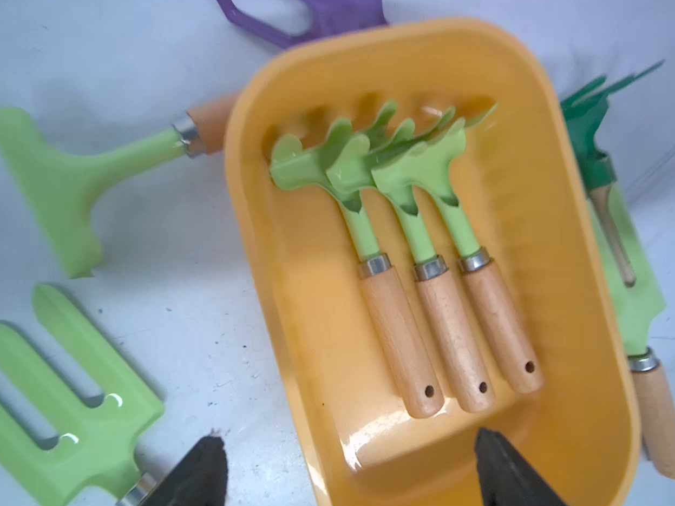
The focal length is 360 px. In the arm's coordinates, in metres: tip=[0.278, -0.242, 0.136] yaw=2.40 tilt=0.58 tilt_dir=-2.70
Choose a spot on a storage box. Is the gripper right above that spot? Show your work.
Storage box: at (310, 309)
Where the gripper would land: (303, 378)
Gap right in the image ≈ 0.012 m
Gap up in the image ≈ 0.021 m
Image right, in the arm's axes = (cos(yaw), sin(yaw)) = (cos(2.40), sin(2.40)) = (-0.737, 0.675)
Image up, in the arm's axes = (-sin(yaw), cos(yaw)) = (-0.675, -0.737)
Move = gap right * image right + gap up * image up = 0.012 * (-0.737, 0.675) + 0.021 * (-0.675, -0.737) = (-0.023, -0.007) m
Target = tip + move = (0.278, -0.242) + (-0.023, -0.007) = (0.255, -0.249) m
Distance to move = sqrt((-0.023)^2 + (-0.007)^2) = 0.024 m
Lined up (within 0.02 m)? 0.024 >= 0.02, so no
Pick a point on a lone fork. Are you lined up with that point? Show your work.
Lone fork: at (58, 394)
Where the gripper would land: (303, 378)
Gap right in the image ≈ -0.115 m
Gap up in the image ≈ -0.016 m
Image right, in the arm's axes = (cos(yaw), sin(yaw)) = (cos(2.40), sin(2.40)) = (-0.737, 0.675)
Image up, in the arm's axes = (-sin(yaw), cos(yaw)) = (-0.675, -0.737)
Move = gap right * image right + gap up * image up = -0.115 * (-0.737, 0.675) + (-0.016) * (-0.675, -0.737) = (0.096, -0.066) m
Target = tip + move = (0.278, -0.242) + (0.096, -0.066) = (0.374, -0.308) m
Distance to move = sqrt(0.096^2 + (-0.066)^2) = 0.116 m
Lined up (within 0.02 m)? 0.116 >= 0.02, so no
